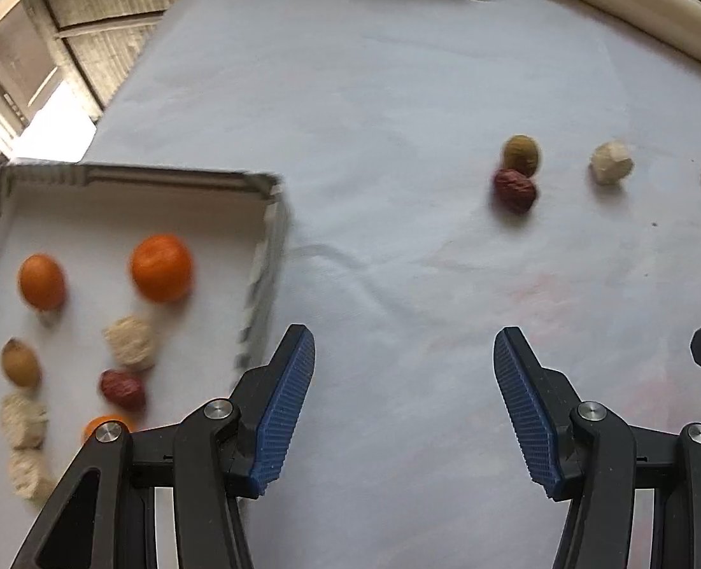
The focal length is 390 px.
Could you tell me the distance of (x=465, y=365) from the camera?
0.175m

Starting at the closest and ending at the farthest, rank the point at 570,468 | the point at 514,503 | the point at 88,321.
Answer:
the point at 570,468
the point at 514,503
the point at 88,321

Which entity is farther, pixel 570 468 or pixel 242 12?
pixel 242 12

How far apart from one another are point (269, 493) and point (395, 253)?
0.131 metres

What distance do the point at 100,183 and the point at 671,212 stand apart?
36.5 centimetres

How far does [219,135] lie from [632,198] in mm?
269

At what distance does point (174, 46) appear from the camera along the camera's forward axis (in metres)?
0.260

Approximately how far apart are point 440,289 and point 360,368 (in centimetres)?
5.4

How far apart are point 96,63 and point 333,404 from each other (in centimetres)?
109.1

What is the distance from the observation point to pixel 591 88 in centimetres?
23.5

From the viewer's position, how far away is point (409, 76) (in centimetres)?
23.6

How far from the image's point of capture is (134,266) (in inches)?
6.47

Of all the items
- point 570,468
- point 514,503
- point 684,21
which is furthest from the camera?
point 684,21

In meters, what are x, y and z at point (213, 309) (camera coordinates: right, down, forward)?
(-0.067, 0.013, 0.185)

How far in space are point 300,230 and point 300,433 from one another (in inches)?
3.92

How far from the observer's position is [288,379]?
99mm

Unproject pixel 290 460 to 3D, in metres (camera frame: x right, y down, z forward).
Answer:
(-0.029, 0.079, 0.163)

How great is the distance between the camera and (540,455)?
0.073 m

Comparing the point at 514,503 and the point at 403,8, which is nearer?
the point at 514,503

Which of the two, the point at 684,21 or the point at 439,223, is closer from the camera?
the point at 439,223

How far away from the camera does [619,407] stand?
0.162 metres

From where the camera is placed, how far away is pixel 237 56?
24.9 centimetres

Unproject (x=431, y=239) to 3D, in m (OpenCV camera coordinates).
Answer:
(0.041, -0.023, 0.196)
